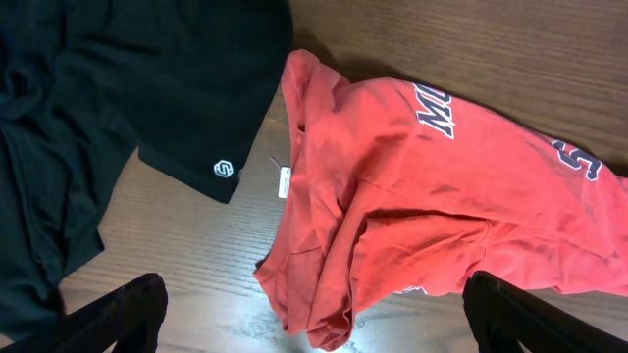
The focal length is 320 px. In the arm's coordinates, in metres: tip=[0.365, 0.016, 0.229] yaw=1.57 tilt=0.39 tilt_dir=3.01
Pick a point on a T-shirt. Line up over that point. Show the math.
T-shirt: pixel (149, 74)
Spot straight below the gripper: (303, 198)
Error right in the image ≈ -0.147 m
Error up in the image ≈ 0.115 m
Image right, in the arm's axes = (cos(yaw), sin(yaw)) = (cos(1.57), sin(1.57)) = (0.001, 1.000)
Image up, in the arm's axes = (-sin(yaw), cos(yaw)) = (-1.000, 0.001)
Move = error right × image right + error up × image up = -0.147 × (0.001, 1.000) + 0.115 × (-1.000, 0.001) = (-0.115, -0.147) m
Target = tip + move = (0.365, 0.016) + (-0.115, -0.147) = (0.250, -0.131) m
Length of the move = √((-0.115)² + (-0.147)²) = 0.187 m
Already lined up (within 0.02 m)? 0.187 ≥ 0.02, so no
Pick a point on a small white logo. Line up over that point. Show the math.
Small white logo: pixel (223, 168)
Spot straight below the gripper: (303, 198)
Error right in the image ≈ -0.080 m
Error up in the image ≈ 0.026 m
Image right, in the arm's axes = (cos(yaw), sin(yaw)) = (cos(1.57), sin(1.57)) = (0.001, 1.000)
Image up, in the arm's axes = (-sin(yaw), cos(yaw)) = (-1.000, 0.001)
Move = error right × image right + error up × image up = -0.080 × (0.001, 1.000) + 0.026 × (-1.000, 0.001) = (-0.026, -0.080) m
Target = tip + move = (0.365, 0.016) + (-0.026, -0.080) = (0.339, -0.064) m
Length of the move = √((-0.026)² + (-0.080)²) = 0.084 m
Already lined up (within 0.02 m)? 0.084 ≥ 0.02, so no
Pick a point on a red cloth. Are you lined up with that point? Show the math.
Red cloth: pixel (439, 194)
Spot straight below the gripper: (303, 198)
Error right in the image ≈ 0.132 m
Error up in the image ≈ 0.003 m
Image right, in the arm's axes = (cos(yaw), sin(yaw)) = (cos(1.57), sin(1.57)) = (0.001, 1.000)
Image up, in the arm's axes = (-sin(yaw), cos(yaw)) = (-1.000, 0.001)
Move = error right × image right + error up × image up = 0.132 × (0.001, 1.000) + 0.003 × (-1.000, 0.001) = (-0.003, 0.132) m
Target = tip + move = (0.365, 0.016) + (-0.003, 0.132) = (0.362, 0.148) m
Length of the move = √((-0.003)² + 0.132²) = 0.132 m
Lined up (within 0.02 m)? 0.132 ≥ 0.02, so no
